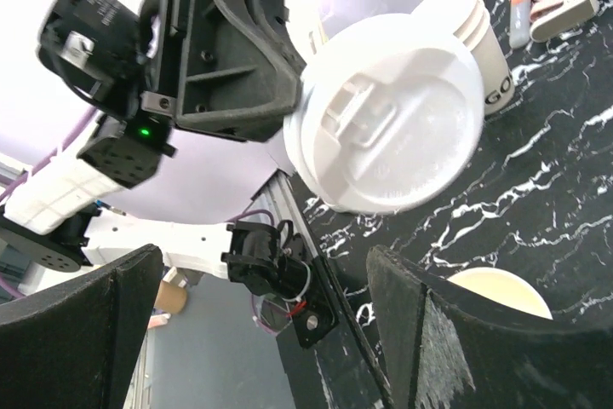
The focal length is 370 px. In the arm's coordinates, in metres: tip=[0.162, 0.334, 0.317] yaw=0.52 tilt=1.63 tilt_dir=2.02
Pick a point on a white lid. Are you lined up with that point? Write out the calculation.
White lid: pixel (390, 111)
Going straight down, the gripper lands at: (542, 408)
Offset right in the picture: about 0.065 m (measured in the arm's xy plane; from this camera angle, the point appears left of the landing spot)
Offset up in the picture: about 0.041 m
Picture right, in the arm's axes = (cos(yaw), sin(yaw)) = (cos(0.52), sin(0.52)) = (0.868, 0.497)
Picture up, in the arm's axes = (-sin(yaw), cos(yaw)) = (-0.497, 0.868)
Move = offset right * picture right + offset up * picture up = 0.065 * (0.868, 0.497) + 0.041 * (-0.497, 0.868) = (0.036, 0.068) m
New position = tip + move = (0.162, 0.334) + (0.036, 0.068) = (0.198, 0.402) m
Length of the move = sqrt(0.036^2 + 0.068^2) = 0.077 m
Lined up (within 0.02 m)? 0.077 >= 0.02, so no
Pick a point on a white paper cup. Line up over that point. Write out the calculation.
White paper cup: pixel (500, 285)
Going straight down, the gripper lands at: (542, 408)
Offset right in the picture: about 0.036 m (measured in the arm's xy plane; from this camera angle, the point appears left of the landing spot)
Offset up in the picture: about 0.052 m
Picture right, in the arm's axes = (cos(yaw), sin(yaw)) = (cos(0.52), sin(0.52)) = (0.868, 0.497)
Picture up, in the arm's axes = (-sin(yaw), cos(yaw)) = (-0.497, 0.868)
Move = offset right * picture right + offset up * picture up = 0.036 * (0.868, 0.497) + 0.052 * (-0.497, 0.868) = (0.005, 0.063) m
New position = tip + move = (0.162, 0.334) + (0.005, 0.063) = (0.167, 0.397) m
Length of the move = sqrt(0.005^2 + 0.063^2) = 0.063 m
Already lined up (within 0.02 m)? 0.063 >= 0.02, so no
